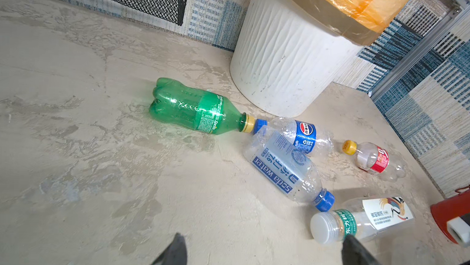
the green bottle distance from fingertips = 24.3 centimeters
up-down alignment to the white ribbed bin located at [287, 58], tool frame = 2.2 centimeters up
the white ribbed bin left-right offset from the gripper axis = 4.6 centimeters to the right
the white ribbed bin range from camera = 36.9 centimeters
